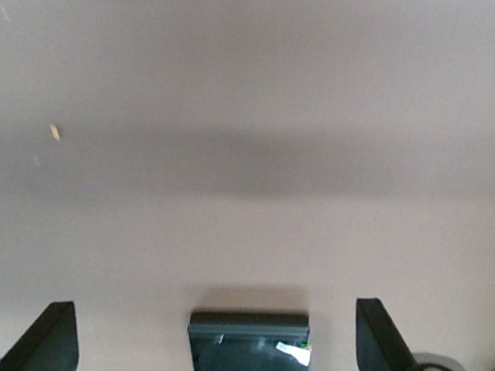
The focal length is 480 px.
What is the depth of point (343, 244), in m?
0.260
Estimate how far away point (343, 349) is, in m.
0.292
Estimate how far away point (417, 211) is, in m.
0.248
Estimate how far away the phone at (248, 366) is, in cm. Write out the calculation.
Actual span ≈ 7.0 cm
Opposite edges: (194, 366), (308, 368)
Apparent span = sqrt((308 - 194)^2 + (368 - 366)^2) = 114 px
Depth = focal length * actual span / apparent span = 480 * 7.0 / 114 = 29.5 cm
